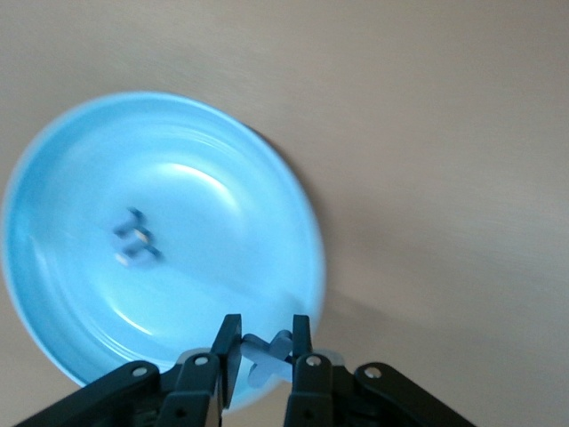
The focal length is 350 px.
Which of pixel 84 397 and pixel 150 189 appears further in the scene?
pixel 150 189

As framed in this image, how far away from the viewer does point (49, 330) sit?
22.4 centimetres

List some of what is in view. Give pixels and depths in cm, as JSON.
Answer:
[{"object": "pale blue letter", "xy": [267, 358], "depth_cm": 15.0}, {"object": "blue plate", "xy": [293, 221], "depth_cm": 19.6}]

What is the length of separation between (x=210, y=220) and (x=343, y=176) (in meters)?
0.09

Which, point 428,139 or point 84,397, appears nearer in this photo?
point 84,397

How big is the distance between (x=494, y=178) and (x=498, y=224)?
0.089 ft

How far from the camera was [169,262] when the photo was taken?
0.727 feet

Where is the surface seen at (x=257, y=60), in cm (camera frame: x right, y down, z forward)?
(-1.8, -9.2, 20.2)

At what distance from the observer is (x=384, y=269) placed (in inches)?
8.36

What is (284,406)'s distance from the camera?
0.24 metres

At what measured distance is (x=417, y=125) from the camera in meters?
0.20

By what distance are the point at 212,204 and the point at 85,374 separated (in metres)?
0.14

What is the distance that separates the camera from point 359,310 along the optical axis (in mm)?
218

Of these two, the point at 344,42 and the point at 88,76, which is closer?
the point at 344,42

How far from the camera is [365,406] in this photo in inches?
4.12

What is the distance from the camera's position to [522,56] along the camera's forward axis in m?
0.18

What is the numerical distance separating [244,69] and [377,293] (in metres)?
0.16

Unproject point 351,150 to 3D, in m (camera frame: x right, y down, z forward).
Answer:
(0.038, -0.039, 0.203)
